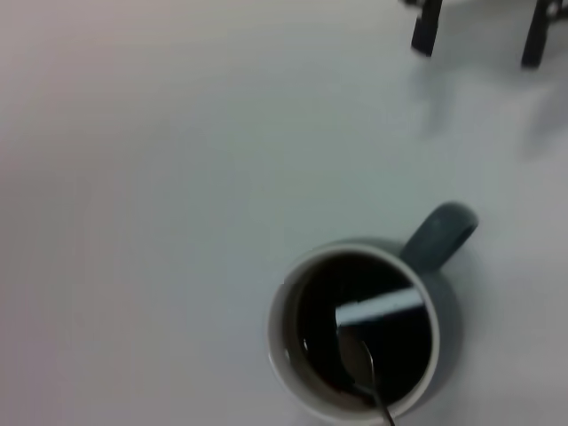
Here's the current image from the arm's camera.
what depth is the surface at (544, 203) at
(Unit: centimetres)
about 29.2 cm
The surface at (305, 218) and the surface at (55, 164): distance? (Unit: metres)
about 0.204 m
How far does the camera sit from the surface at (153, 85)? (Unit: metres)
about 0.388 m
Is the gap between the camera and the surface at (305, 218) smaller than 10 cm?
no
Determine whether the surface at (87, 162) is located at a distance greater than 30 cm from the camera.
yes
